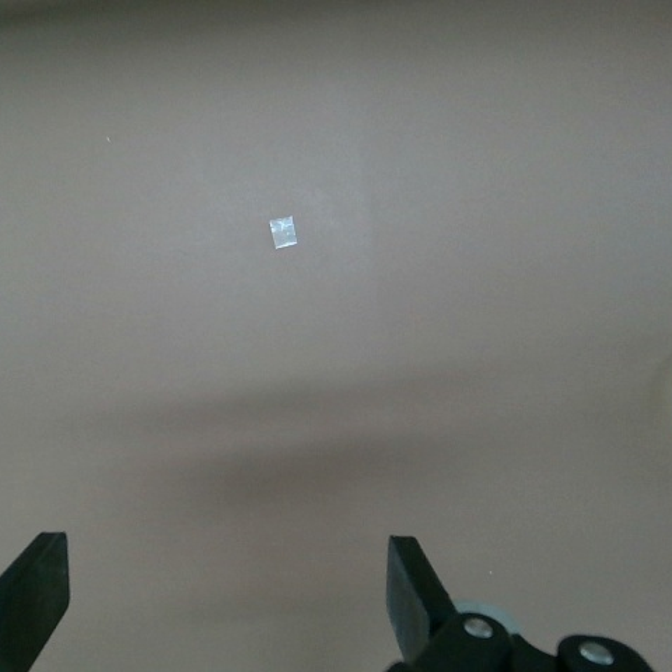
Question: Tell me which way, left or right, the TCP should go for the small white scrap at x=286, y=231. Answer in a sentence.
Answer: With respect to the fingers, the small white scrap at x=286, y=231 is located on the right.

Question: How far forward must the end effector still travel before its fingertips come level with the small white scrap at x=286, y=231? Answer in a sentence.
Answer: Along where the gripper points, the separation between its tips and the small white scrap at x=286, y=231 is 0.425 metres.

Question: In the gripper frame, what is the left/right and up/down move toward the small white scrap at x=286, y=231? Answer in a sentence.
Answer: The sideways and vertical offset from the gripper's axis to the small white scrap at x=286, y=231 is 0.034 metres to the right and 0.142 metres up.

